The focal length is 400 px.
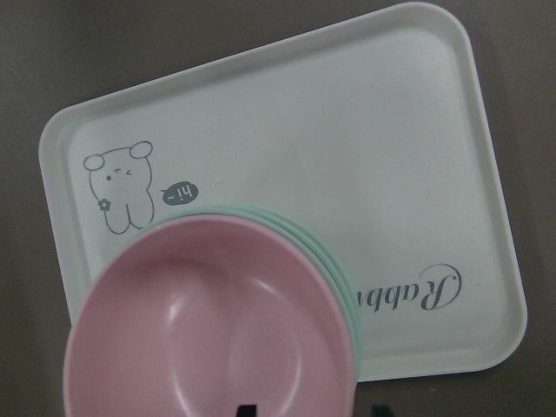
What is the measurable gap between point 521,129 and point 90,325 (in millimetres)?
260

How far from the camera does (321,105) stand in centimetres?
26.1

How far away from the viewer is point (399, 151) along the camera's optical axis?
0.819ft

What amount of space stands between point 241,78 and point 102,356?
0.621ft

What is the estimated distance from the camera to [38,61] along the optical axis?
1.040 ft

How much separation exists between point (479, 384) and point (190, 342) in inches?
6.92

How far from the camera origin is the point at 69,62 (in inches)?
12.19

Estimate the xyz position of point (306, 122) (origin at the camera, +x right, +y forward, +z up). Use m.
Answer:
(0.018, 0.264, 0.056)

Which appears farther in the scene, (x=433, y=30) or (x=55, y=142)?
(x=55, y=142)

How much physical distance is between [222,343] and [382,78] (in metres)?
0.187

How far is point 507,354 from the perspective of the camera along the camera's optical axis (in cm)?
23.1

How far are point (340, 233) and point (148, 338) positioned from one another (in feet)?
0.427

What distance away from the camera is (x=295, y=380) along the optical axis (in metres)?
0.218

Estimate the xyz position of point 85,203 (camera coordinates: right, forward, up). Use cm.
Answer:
(-14.8, 30.8, 0.3)

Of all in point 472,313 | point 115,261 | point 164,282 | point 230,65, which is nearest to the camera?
point 115,261

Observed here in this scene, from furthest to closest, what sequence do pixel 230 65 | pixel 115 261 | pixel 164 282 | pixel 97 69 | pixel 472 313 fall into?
1. pixel 97 69
2. pixel 230 65
3. pixel 472 313
4. pixel 164 282
5. pixel 115 261

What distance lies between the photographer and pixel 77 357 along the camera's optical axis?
0.194 meters

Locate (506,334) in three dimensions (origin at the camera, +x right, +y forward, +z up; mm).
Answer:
(133, 235, -75)

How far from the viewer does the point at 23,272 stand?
32.7 centimetres

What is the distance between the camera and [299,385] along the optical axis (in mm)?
217

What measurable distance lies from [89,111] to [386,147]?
21.8 cm

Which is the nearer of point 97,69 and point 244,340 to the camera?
point 244,340
